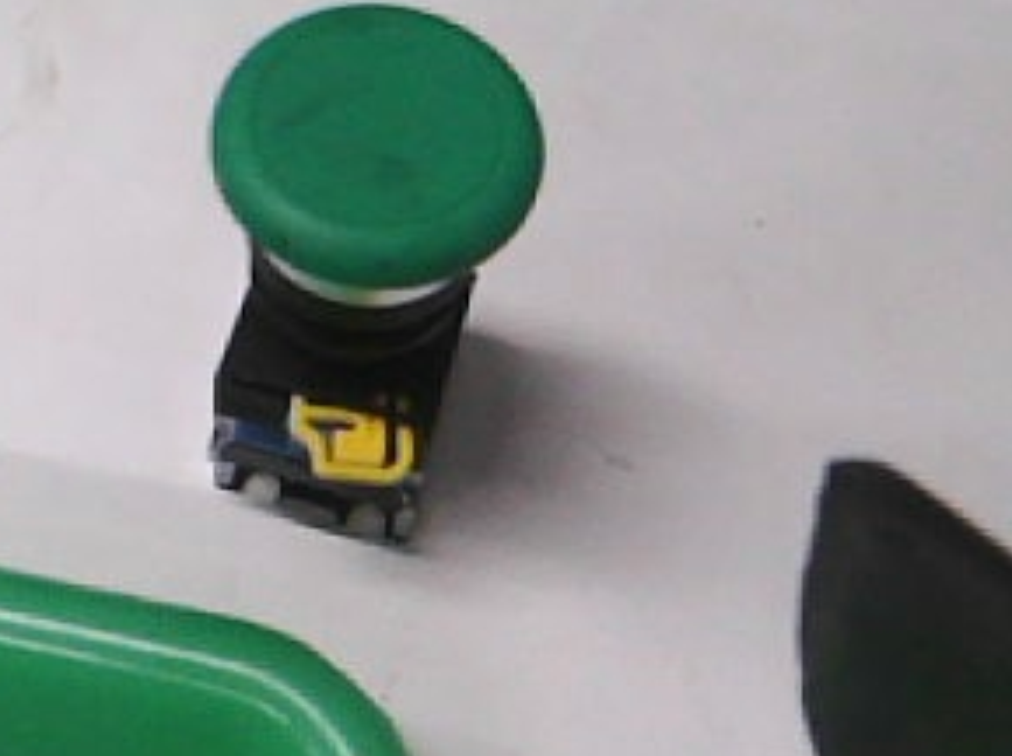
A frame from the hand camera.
Give me the width of the green button at pixel (372,127), please. I need it in centimeters.
Close to 3.7 centimeters.
